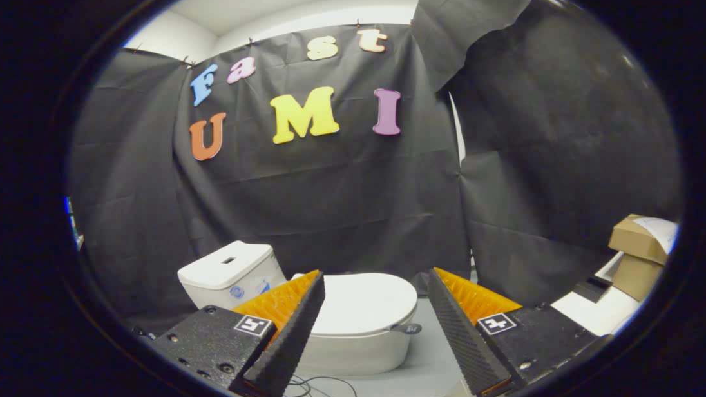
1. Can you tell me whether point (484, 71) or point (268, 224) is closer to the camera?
Point (484, 71).
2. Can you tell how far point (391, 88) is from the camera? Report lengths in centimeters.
About 109.1 cm.
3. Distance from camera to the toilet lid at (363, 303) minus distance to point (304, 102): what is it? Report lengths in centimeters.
About -58.0 cm.
